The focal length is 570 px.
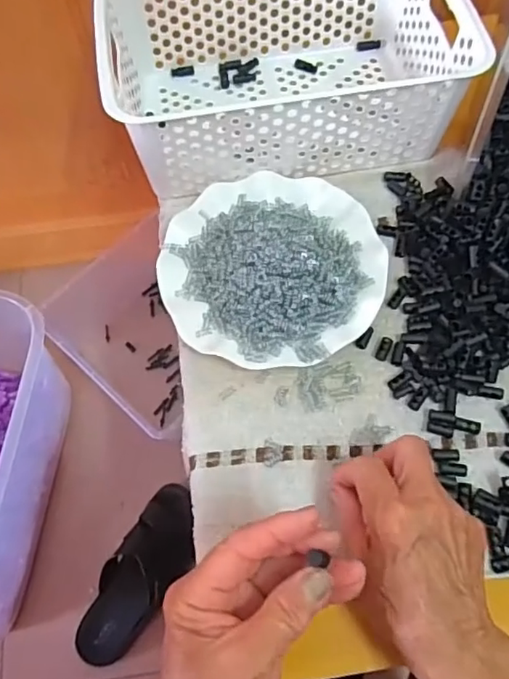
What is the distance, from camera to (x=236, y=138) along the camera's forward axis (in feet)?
1.531

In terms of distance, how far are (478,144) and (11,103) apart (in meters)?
0.602

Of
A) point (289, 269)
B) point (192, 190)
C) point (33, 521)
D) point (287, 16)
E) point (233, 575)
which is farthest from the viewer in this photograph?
point (33, 521)

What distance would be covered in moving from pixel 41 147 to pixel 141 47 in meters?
0.316

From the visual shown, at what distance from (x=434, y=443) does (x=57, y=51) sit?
62.2cm

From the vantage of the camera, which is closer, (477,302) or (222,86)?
(477,302)

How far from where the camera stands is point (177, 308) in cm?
45.5

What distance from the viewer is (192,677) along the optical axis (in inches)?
11.40

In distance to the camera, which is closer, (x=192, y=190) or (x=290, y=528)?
(x=290, y=528)

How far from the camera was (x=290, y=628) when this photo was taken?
0.297 metres

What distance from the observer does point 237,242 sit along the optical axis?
45.7 centimetres

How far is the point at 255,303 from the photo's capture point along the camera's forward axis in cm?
44.2

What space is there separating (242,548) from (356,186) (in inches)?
13.79

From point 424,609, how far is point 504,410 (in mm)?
177

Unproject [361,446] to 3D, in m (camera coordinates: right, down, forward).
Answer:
(0.079, 0.079, 0.426)

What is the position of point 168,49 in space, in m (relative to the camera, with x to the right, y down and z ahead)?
(-0.089, -0.298, 0.573)

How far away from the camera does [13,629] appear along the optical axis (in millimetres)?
816

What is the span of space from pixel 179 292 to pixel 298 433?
14.8 cm

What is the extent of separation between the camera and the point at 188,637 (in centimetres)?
30.0

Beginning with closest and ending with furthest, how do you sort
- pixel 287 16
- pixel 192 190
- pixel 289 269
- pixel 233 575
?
1. pixel 233 575
2. pixel 289 269
3. pixel 192 190
4. pixel 287 16

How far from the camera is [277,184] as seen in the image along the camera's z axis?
1.660 feet

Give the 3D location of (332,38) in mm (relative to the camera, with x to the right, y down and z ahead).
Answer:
(83, -320, 594)

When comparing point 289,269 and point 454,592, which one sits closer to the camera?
point 454,592
